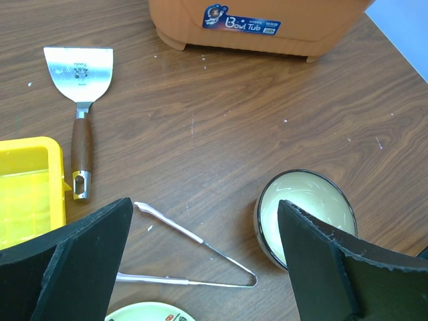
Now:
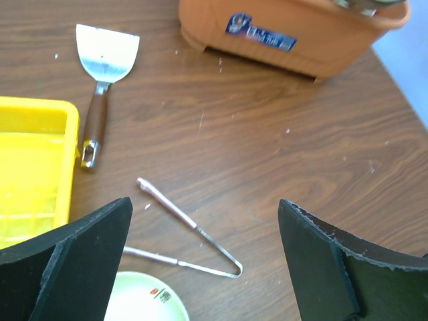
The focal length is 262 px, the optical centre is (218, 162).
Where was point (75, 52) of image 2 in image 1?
[49, 76]
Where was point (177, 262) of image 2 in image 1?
[189, 282]
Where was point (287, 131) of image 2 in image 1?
[285, 121]
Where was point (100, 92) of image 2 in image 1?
[81, 115]
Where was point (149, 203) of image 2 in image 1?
[151, 225]
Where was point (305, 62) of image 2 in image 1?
[293, 44]
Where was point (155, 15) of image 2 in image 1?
[127, 20]
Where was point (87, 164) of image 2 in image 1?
[80, 196]
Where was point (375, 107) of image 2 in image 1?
[375, 77]
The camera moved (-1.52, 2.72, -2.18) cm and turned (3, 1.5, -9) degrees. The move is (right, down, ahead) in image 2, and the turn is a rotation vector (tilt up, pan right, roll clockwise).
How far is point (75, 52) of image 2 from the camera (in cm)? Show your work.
Match in image 1: (49, 76)
Lens distortion: small
Corrected for the turn = (49, 76) rotated by (-3, -1.5, 9) degrees = (57, 64)
Disparity in x = 57 - 75 = -18 px
Pixels from centre = 57 - 218 = -161 px
Depth = (focal length * move right - pixels from centre * move ahead) / disparity = (262 * (-1.52) - (-161) * (-2.18)) / (-18) = (-398.24 - 350.98) / (-18) = -749.22 / (-18) = 41.6 cm
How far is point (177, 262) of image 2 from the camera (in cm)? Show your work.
Match in image 1: (189, 282)
Lens distortion: small
Corrected for the turn = (189, 282) rotated by (-3, -1.5, 9) degrees = (161, 293)
Disparity in y = 293 - 262 = 31 px
Pixels from centre = 293 - 162 = 131 px
Depth = (focal length * move down - pixels from centre * move ahead) / disparity = (262 * 2.72 - 131 * (-2.18)) / 31 = (712.64 - (-285.58)) / 31 = 998.22 / 31 = 32.2 cm
